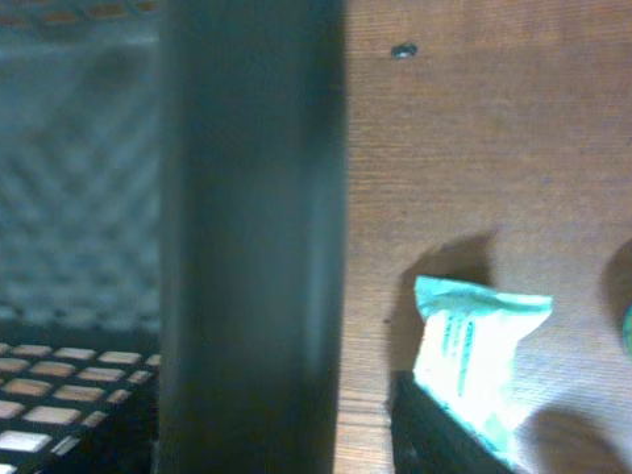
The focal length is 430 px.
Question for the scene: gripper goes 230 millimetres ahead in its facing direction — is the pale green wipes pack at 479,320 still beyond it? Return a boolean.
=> false
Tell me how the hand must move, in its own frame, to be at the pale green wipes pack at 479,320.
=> right 12.0 centimetres; down 8.4 centimetres; forward 14.4 centimetres
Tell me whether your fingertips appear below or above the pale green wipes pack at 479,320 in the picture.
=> below
